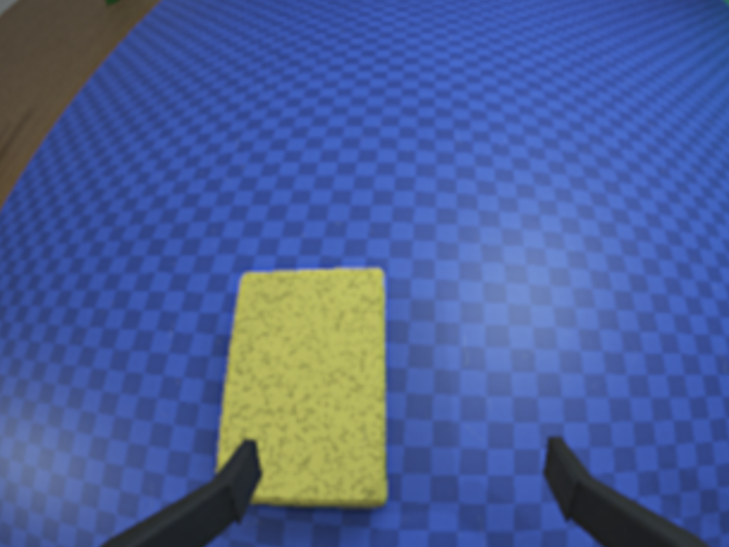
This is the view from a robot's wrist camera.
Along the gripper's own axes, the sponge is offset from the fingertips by 0.039 m to the left, 0.004 m up and 0.050 m forward.
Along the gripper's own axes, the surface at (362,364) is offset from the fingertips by 0.017 m to the left, 0.012 m up and 0.058 m forward.
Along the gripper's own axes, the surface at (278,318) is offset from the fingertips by 0.057 m to the left, 0.028 m up and 0.072 m forward.
